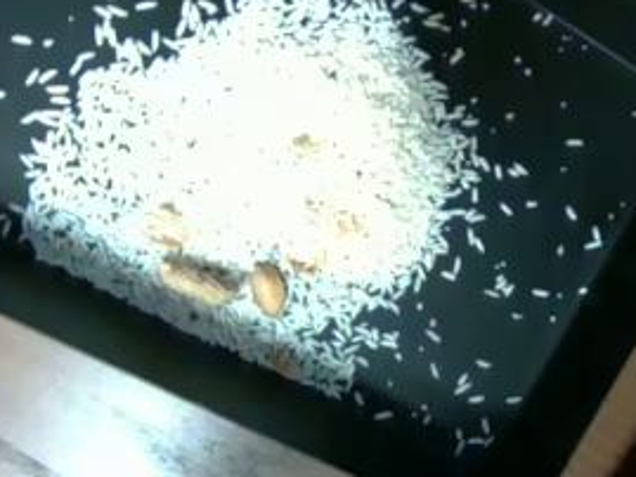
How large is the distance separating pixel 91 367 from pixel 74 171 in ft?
0.234

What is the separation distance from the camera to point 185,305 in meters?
0.291

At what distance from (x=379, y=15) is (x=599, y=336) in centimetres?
14.3

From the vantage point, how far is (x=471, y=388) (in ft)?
0.964

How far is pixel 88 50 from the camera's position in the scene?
281 millimetres

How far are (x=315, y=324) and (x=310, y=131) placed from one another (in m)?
0.071

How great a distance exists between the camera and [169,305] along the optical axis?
29.1 cm

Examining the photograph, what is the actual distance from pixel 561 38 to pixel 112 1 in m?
0.157

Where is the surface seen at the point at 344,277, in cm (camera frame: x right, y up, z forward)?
(1.1, -1.5, 28.8)

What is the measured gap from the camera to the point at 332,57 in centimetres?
27.8

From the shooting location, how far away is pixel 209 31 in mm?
279

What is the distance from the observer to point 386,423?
29.6cm

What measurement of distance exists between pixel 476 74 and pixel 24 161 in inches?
6.28

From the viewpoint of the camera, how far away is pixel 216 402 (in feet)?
0.881

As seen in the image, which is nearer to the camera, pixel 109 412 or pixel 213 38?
pixel 213 38

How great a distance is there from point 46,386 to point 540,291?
18.5 centimetres

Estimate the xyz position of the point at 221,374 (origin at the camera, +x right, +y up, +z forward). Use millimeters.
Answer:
(-33, -48, 281)

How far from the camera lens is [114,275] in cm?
29.0

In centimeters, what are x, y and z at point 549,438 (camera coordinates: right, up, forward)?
(8.5, -7.4, 27.3)

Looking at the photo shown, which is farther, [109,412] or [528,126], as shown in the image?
[109,412]
